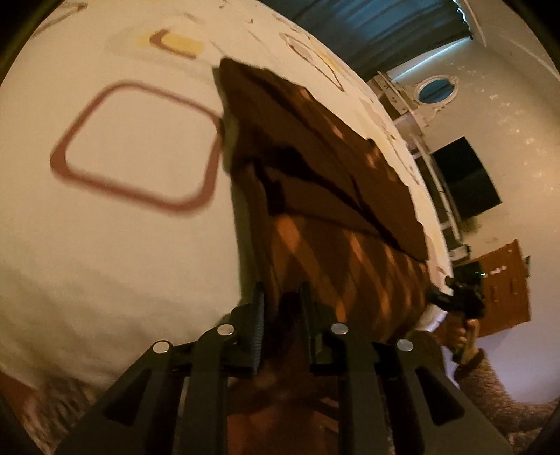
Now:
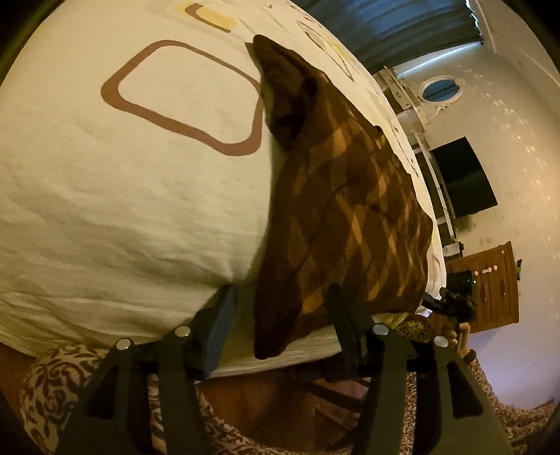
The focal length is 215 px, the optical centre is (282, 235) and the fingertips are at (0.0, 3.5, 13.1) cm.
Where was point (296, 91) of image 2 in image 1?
[261, 122]
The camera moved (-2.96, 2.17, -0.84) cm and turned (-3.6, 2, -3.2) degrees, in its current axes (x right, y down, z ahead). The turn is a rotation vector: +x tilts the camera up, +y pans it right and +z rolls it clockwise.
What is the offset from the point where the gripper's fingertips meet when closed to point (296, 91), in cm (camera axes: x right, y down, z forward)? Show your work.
Same point in image 1: (261, 122)
Lens distortion: too large to triangulate
Estimated depth ≈ 15.3 cm
Right of the camera ≈ 1.3 cm
Down from the camera ≈ -12.2 cm
From the fingertips = (right, down, depth) - fingertips = (1.3, -12.2, 15.3) - (0.0, 3.5, 13.1) = (1.3, -15.7, 2.2) cm
Would the fingertips close on that exact spot? no
